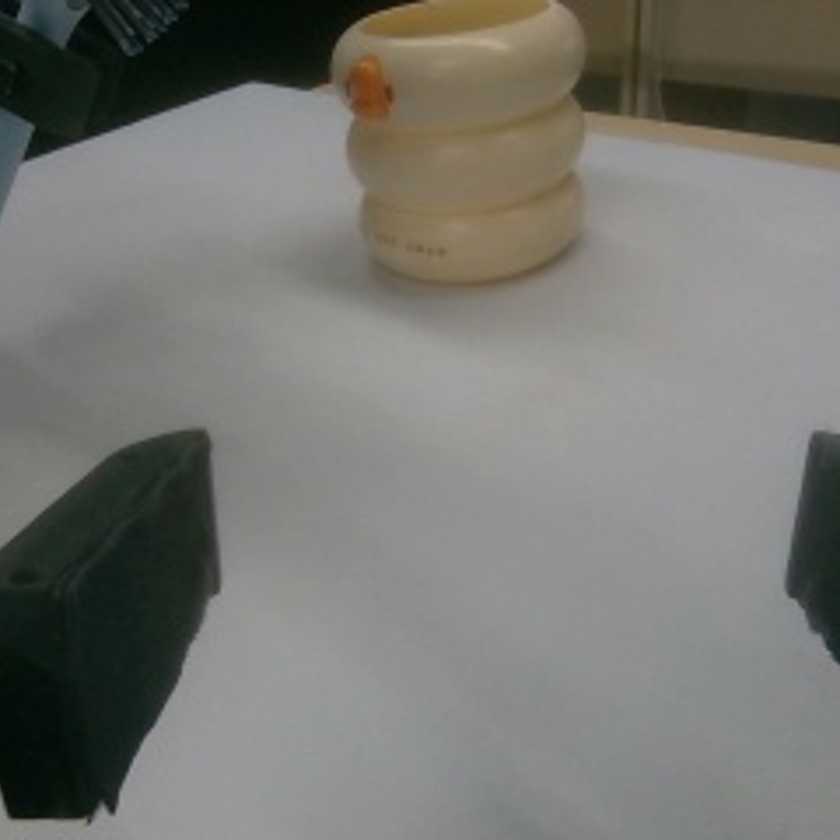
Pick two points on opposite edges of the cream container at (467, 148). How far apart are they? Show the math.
Physical size: about 9.7 cm
Edge pixels: (348, 141), (582, 141)
Size in the image = 582 - 348 = 234 px
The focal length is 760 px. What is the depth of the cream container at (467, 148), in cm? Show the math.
Distance from the camera = focal length * physical size / size in the image = 760 * 9.7 / 234 = 31.5 cm
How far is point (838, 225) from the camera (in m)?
0.34
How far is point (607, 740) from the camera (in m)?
0.17
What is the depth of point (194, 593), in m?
0.09
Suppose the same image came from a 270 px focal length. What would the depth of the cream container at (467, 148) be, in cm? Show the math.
Distance from the camera = focal length * physical size / size in the image = 270 * 9.7 / 234 = 11.2 cm
